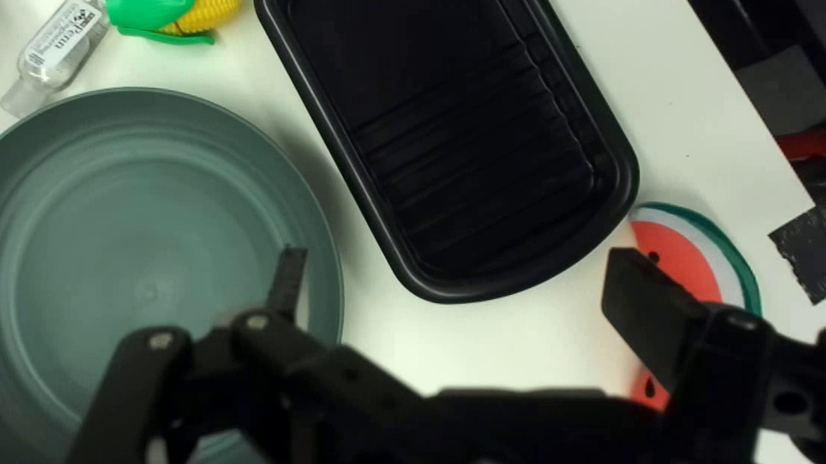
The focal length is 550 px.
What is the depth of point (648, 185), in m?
0.328
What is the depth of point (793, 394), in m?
0.112
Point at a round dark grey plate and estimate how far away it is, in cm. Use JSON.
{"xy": [128, 208], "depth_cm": 35.1}
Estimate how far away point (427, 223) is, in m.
0.336
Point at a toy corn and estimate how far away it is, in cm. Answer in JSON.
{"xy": [168, 4], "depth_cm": 31.4}
